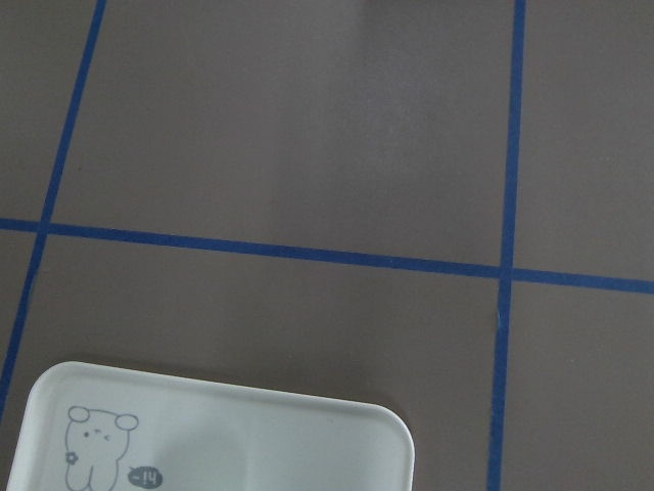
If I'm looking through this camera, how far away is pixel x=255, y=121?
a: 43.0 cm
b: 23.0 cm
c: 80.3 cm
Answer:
a
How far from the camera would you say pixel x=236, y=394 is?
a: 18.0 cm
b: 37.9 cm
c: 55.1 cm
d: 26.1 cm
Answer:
b
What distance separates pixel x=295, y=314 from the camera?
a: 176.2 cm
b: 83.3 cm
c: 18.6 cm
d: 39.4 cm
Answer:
d
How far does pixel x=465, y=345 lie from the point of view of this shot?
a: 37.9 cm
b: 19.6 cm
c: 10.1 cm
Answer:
a
